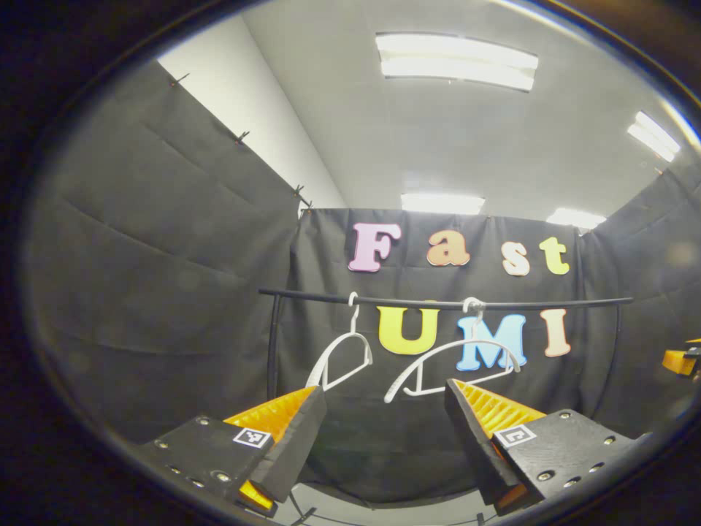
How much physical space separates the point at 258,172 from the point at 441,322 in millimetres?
1340

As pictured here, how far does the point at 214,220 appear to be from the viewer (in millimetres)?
874

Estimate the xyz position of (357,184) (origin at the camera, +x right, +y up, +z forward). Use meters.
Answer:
(0.072, 1.251, 3.109)

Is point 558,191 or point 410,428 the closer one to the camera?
point 410,428

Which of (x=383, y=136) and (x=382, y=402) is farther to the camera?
(x=383, y=136)

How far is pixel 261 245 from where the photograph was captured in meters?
1.126

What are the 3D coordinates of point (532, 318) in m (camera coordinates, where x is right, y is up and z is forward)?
(0.920, -0.329, 0.892)

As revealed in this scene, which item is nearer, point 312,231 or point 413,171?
point 312,231

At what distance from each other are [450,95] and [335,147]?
1.427m

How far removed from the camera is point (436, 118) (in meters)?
1.676

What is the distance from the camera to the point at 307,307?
115.5cm

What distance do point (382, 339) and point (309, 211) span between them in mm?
989

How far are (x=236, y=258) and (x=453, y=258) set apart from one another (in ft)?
3.590

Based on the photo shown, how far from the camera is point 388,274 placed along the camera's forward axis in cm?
123.3

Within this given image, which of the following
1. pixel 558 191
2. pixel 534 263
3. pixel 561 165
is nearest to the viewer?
pixel 534 263

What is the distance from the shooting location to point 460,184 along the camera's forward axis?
267.7 cm

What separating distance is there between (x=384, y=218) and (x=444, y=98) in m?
1.420

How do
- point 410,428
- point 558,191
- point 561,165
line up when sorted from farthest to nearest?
1. point 558,191
2. point 561,165
3. point 410,428

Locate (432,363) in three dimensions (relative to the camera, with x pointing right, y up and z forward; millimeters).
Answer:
(383, -556, 980)

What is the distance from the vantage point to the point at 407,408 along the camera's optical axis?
0.851m

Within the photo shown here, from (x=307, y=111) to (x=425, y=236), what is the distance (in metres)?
1.825

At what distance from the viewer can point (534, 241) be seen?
1.059 metres

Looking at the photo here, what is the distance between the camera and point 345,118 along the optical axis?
1883 millimetres
